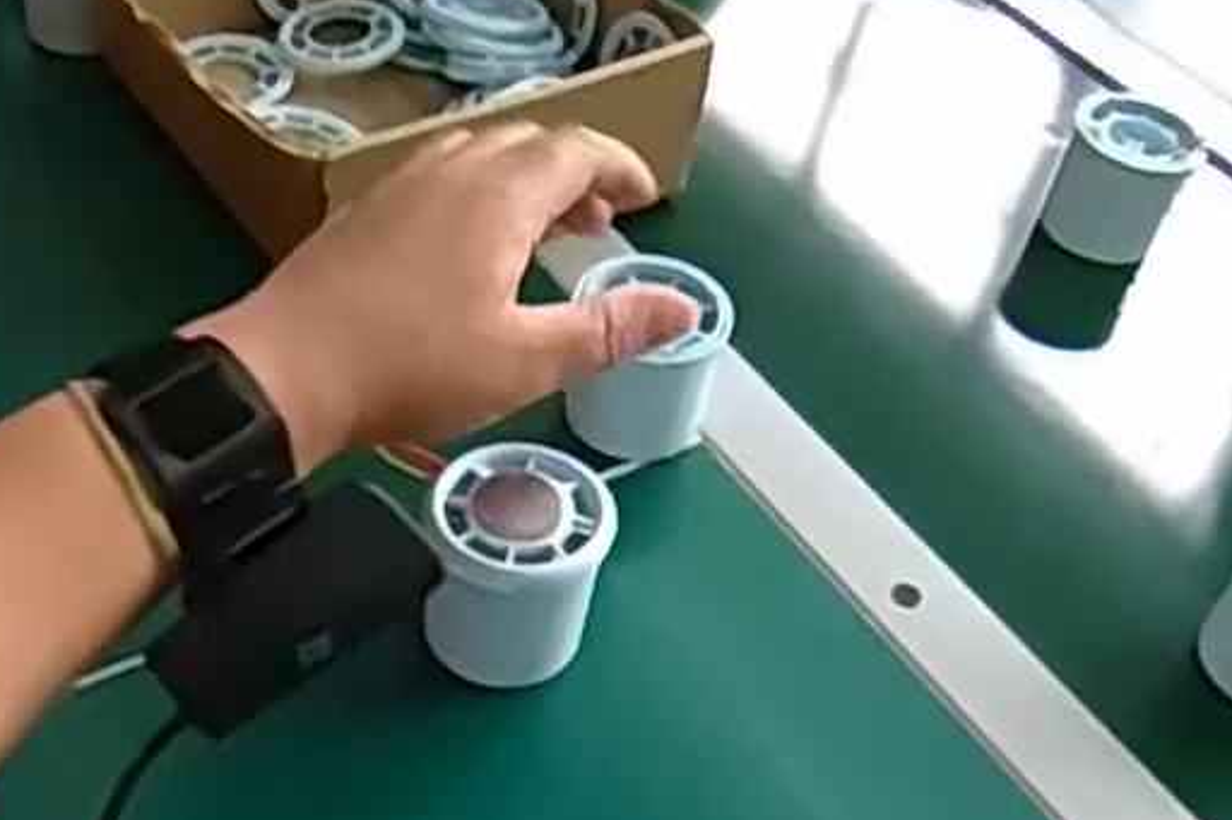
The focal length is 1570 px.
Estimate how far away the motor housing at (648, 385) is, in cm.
57.1
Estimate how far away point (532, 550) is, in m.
0.45
